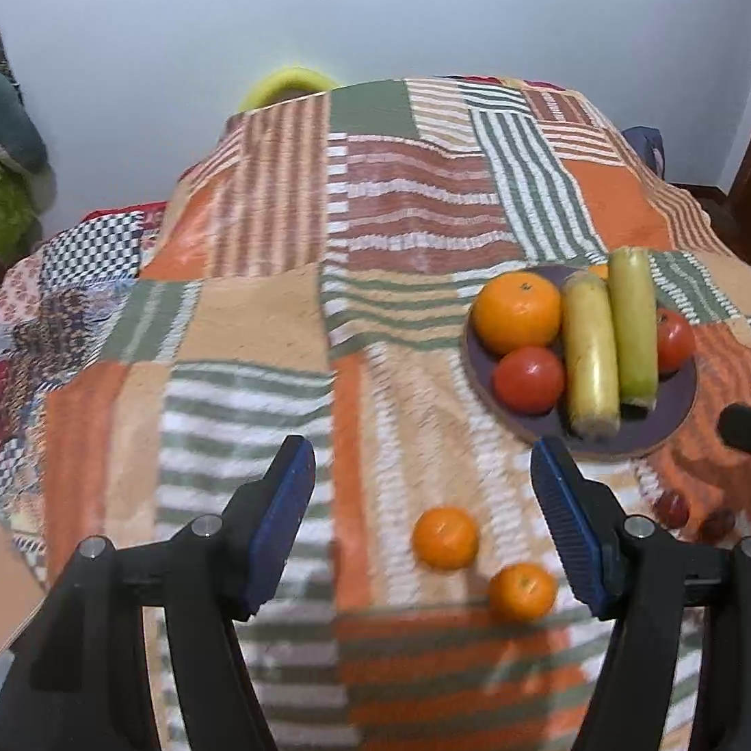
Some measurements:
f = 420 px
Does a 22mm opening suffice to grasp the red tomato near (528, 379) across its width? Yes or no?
no
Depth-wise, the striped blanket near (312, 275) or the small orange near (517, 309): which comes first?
Comparing how far the striped blanket and the small orange near (517, 309) are from the camera, the nearer is the small orange.
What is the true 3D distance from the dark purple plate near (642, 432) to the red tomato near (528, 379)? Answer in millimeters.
The Euclidean distance from the dark purple plate near (642, 432) to the red tomato near (528, 379) measures 94mm.
